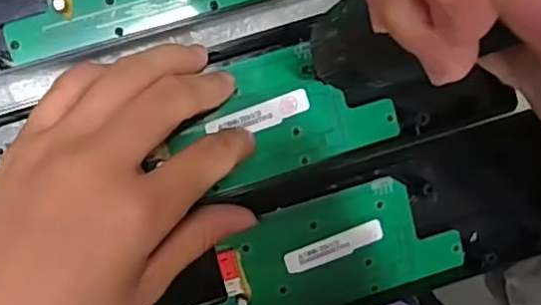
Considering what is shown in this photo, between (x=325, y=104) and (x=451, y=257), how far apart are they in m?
0.100

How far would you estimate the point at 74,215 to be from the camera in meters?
0.196

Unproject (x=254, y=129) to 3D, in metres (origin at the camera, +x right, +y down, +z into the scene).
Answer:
(-0.008, -0.010, 0.276)

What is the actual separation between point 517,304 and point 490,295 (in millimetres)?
102

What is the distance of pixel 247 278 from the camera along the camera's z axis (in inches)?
10.95

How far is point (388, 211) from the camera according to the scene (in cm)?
29.1

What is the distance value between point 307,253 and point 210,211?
0.057m

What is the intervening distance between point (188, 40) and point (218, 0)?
0.082 ft

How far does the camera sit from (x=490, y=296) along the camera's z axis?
1.227 meters

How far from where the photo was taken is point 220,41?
0.281 m

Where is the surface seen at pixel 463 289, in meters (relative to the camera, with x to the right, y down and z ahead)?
(0.390, 0.282, 1.245)

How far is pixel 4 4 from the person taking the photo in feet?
0.851

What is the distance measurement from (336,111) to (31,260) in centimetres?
15.3

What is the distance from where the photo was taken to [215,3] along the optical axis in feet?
0.886

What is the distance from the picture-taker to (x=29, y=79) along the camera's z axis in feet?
0.875

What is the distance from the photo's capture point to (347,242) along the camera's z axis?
288 millimetres

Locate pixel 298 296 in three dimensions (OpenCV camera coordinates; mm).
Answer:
(13, 70, 287)
